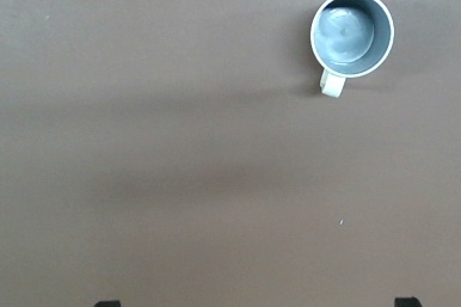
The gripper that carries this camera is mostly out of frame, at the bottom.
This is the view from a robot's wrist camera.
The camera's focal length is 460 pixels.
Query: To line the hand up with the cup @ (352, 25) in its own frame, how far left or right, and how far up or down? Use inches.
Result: right 3.4 in, then up 5.8 in
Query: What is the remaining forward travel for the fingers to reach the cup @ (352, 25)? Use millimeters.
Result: roughly 396 mm
